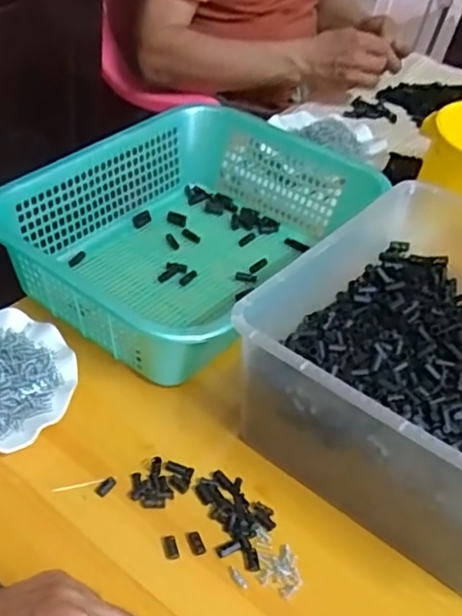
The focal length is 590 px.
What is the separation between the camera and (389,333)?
0.617 meters

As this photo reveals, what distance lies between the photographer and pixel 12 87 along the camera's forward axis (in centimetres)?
86.0

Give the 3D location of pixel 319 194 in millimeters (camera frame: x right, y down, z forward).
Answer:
(99, -126, 811)

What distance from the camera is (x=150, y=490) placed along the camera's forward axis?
1.589ft

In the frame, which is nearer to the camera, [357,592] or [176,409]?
[357,592]

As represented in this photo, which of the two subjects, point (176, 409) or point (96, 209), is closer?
point (176, 409)

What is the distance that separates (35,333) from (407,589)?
40.9 cm

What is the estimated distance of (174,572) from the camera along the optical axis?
435 mm

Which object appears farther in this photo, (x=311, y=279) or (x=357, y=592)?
(x=311, y=279)

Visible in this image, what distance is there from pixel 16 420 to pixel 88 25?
66.1cm

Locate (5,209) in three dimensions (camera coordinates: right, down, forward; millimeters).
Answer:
(-239, -99, 627)

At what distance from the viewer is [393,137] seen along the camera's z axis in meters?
1.073

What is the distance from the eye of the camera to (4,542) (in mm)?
434

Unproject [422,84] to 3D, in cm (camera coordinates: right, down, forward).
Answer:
(30.5, -35.4, 120.7)

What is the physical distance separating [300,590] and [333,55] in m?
0.847

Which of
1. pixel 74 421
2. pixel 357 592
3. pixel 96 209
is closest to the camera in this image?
pixel 357 592

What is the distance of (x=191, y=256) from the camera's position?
751 millimetres

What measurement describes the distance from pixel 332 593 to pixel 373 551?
0.054 metres

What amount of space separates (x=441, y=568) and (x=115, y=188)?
0.550 metres

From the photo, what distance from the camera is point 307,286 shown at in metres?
0.554

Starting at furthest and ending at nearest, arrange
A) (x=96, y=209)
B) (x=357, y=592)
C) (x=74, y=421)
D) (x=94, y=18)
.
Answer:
(x=94, y=18)
(x=96, y=209)
(x=74, y=421)
(x=357, y=592)

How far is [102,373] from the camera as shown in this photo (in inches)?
23.29

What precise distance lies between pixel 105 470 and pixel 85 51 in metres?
0.688
